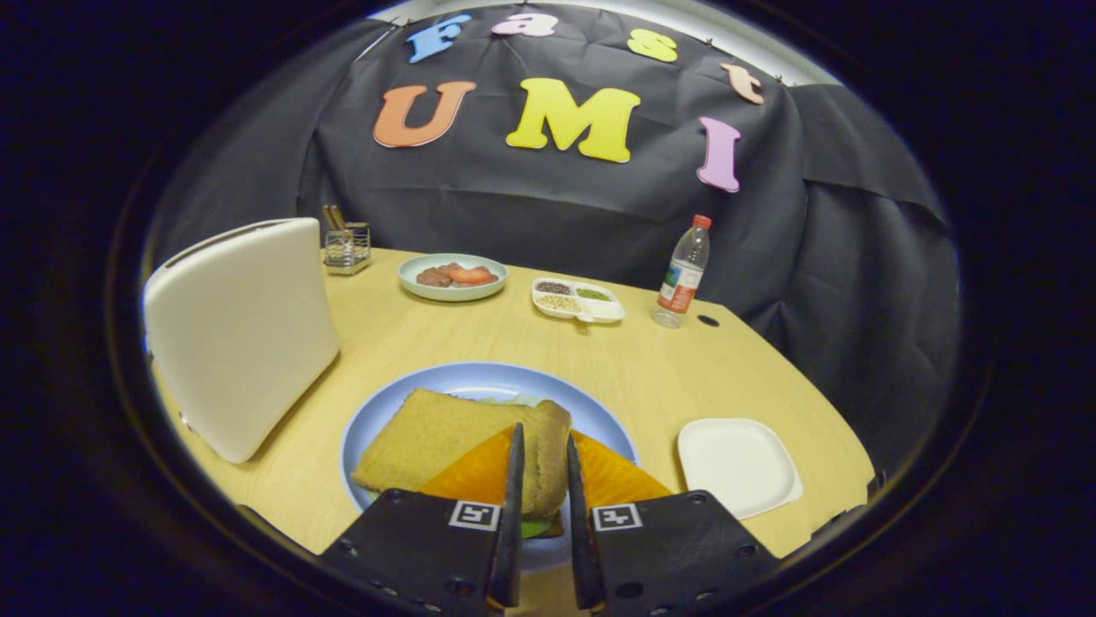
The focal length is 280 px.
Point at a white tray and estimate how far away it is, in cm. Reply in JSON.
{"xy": [599, 311], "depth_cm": 46.2}
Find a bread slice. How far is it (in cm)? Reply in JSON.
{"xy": [397, 470], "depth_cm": 9.8}
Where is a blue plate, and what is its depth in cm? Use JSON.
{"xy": [469, 380], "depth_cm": 23.7}
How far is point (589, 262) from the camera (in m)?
0.773
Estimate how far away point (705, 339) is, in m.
0.456
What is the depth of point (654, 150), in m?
0.625
